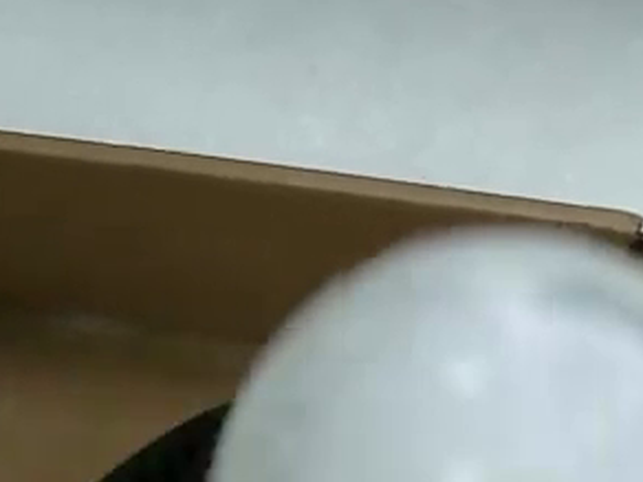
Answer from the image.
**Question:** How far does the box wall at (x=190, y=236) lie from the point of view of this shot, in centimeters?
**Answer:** Approximately 18.1 cm.

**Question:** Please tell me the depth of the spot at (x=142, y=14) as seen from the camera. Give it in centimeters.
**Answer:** Approximately 26.5 cm.

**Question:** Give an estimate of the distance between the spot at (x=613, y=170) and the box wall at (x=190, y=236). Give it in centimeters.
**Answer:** Approximately 10.9 cm.

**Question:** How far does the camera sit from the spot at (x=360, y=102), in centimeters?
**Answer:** Approximately 25.0 cm.

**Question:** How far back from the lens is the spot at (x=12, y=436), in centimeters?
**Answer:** Approximately 19.8 cm.

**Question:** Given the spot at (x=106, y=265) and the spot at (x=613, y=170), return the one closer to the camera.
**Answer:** The spot at (x=106, y=265).

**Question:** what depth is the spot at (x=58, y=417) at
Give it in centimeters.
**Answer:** Approximately 20.1 cm.

